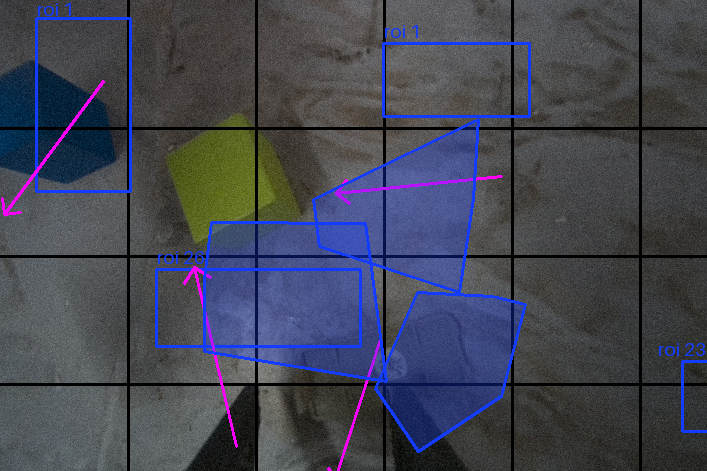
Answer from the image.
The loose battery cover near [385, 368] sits 2.5 centimeters from the gripper's fingertips.
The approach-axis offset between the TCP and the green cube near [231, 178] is 2.7 centimeters.
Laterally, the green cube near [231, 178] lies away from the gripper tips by 2.8 centimeters to the left.
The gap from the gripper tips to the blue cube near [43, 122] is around 13.6 centimeters.
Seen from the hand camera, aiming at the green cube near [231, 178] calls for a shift up.
